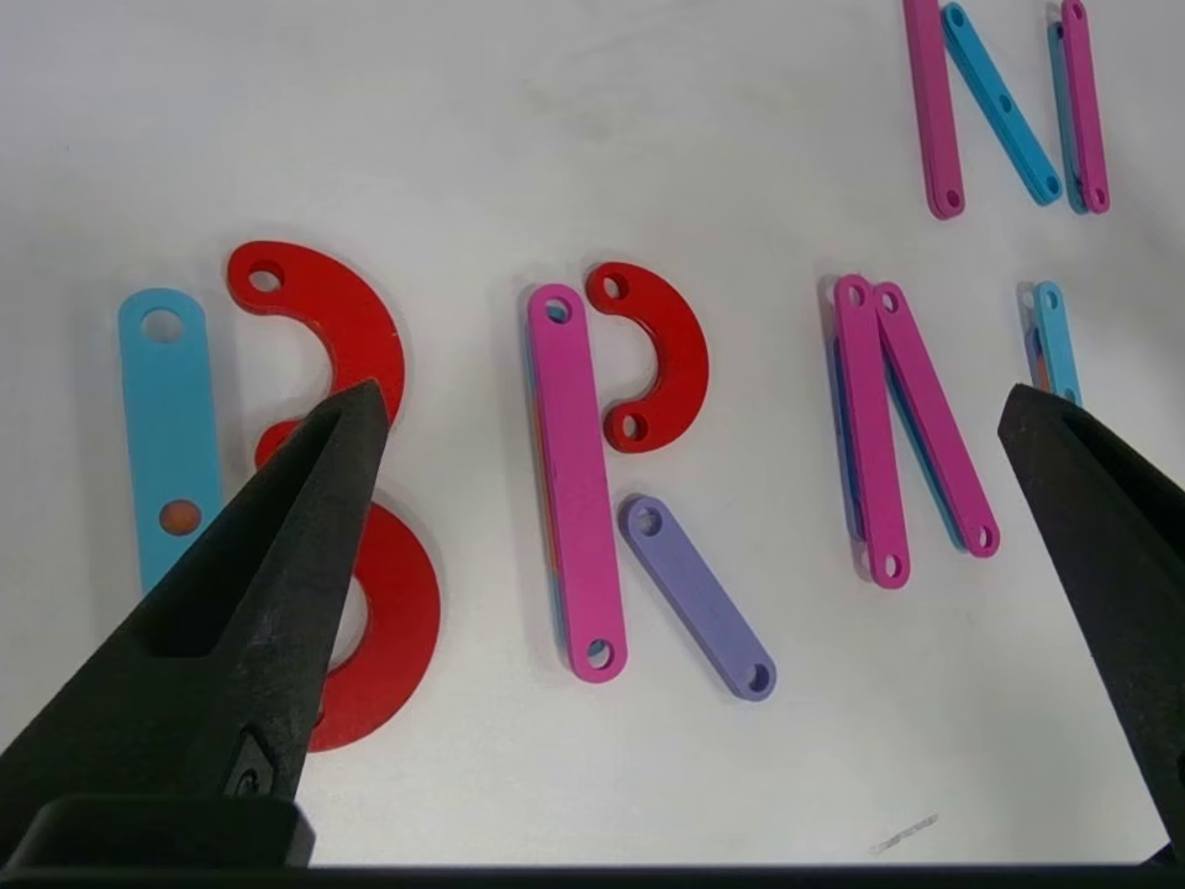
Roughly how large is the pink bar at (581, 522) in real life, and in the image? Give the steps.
Actual size: about 13.1 cm
Edges: (554, 284), (600, 681)
Size in pixels = sqrt((600 - 554)^2 + (681 - 284)^2) = 400 px
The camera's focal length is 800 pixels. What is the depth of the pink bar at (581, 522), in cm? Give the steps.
Depth = focal length * actual size / size in pixels = 800 * 13.1 / 400 = 26.2 cm
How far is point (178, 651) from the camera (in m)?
0.077
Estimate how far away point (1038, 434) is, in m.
0.109
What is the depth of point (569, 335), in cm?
26.7
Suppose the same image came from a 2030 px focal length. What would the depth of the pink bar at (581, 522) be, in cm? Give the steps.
Depth = focal length * actual size / size in pixels = 2030 * 13.1 / 400 = 66.5 cm
